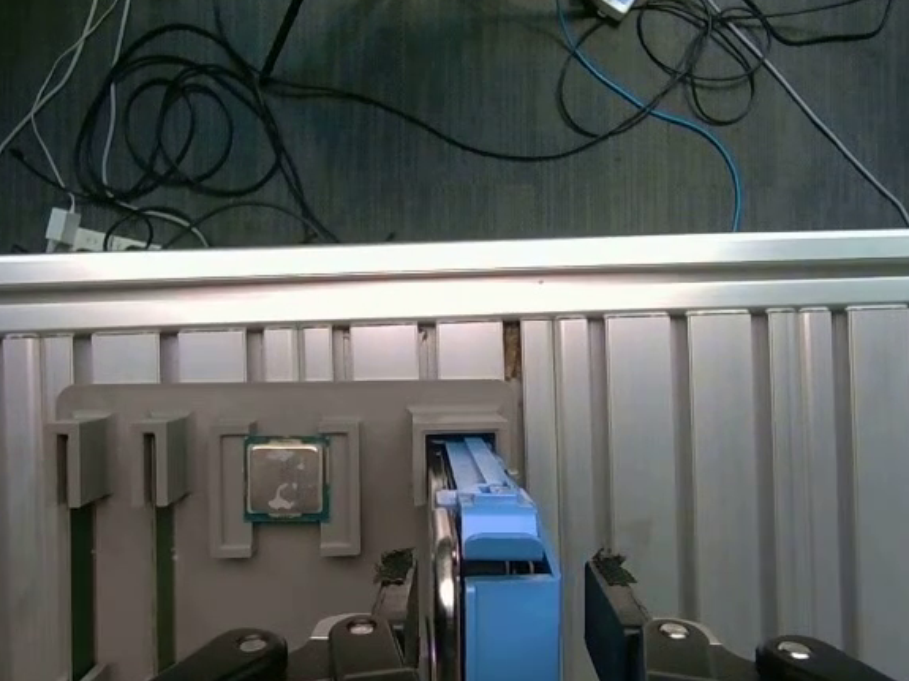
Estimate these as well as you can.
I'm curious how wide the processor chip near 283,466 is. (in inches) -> Looks like 1.3 in.
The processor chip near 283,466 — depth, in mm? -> Depth: 268 mm.
